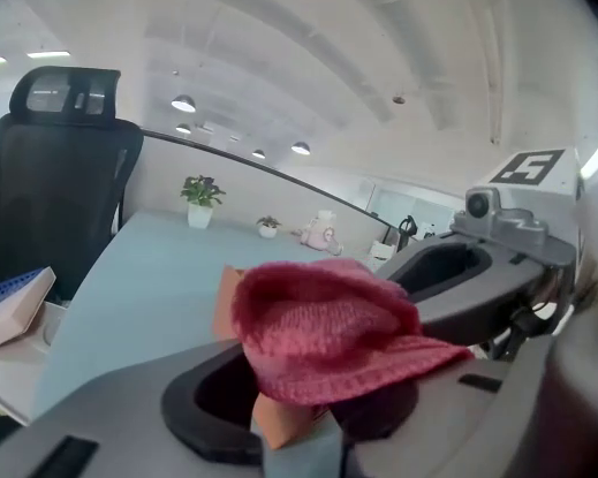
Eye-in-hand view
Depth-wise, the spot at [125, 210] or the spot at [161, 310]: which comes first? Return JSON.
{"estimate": "spot at [161, 310]"}
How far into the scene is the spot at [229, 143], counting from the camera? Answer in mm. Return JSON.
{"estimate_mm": 5120}
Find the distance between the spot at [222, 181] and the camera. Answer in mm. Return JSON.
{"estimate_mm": 580}
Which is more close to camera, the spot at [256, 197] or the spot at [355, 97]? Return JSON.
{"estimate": "spot at [256, 197]"}
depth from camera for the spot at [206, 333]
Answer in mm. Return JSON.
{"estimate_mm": 168}
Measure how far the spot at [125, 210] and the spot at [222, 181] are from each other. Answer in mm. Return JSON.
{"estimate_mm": 358}
